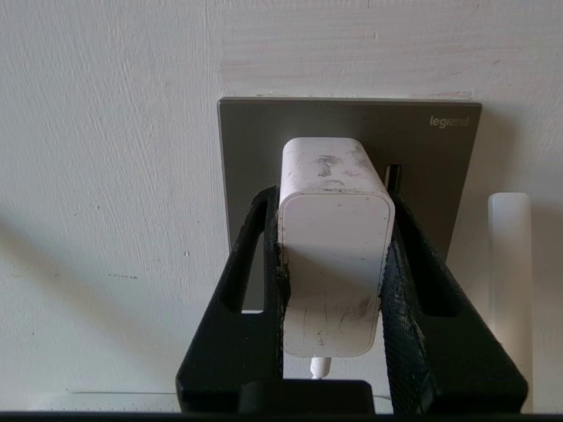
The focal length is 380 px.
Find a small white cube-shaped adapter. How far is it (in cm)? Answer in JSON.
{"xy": [332, 246], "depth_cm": 10.3}
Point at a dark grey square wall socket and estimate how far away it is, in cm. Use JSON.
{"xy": [422, 152], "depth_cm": 13.0}
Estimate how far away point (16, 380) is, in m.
0.206
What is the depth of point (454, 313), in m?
0.082
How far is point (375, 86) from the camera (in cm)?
12.7
